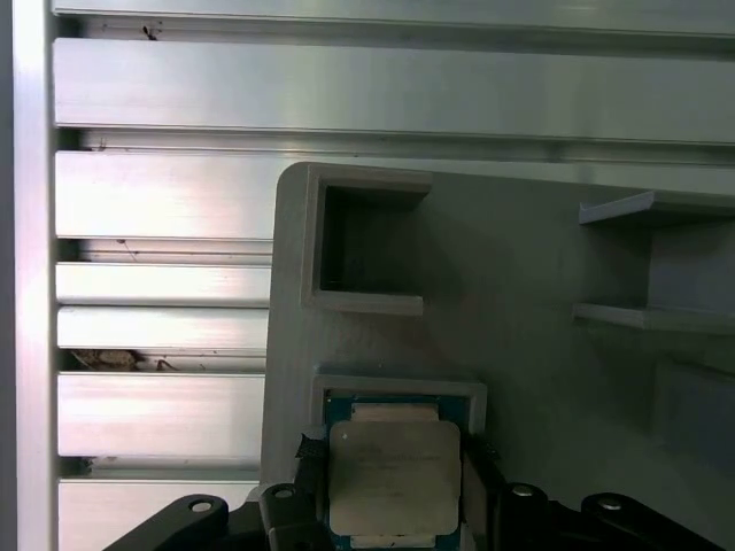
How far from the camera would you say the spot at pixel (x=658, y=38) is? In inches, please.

6.5 in

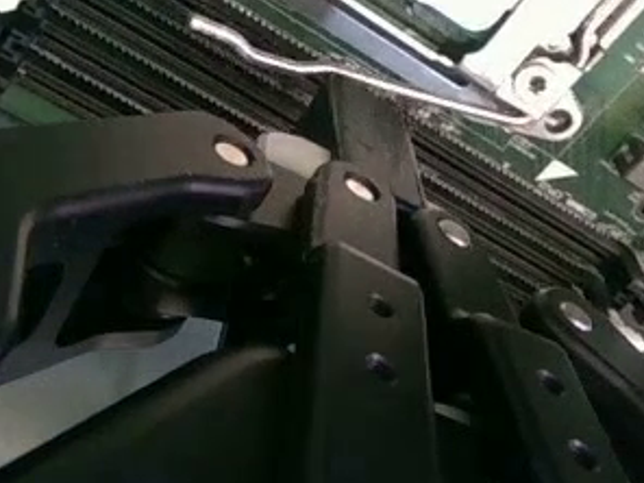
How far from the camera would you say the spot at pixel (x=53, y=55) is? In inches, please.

6.5 in

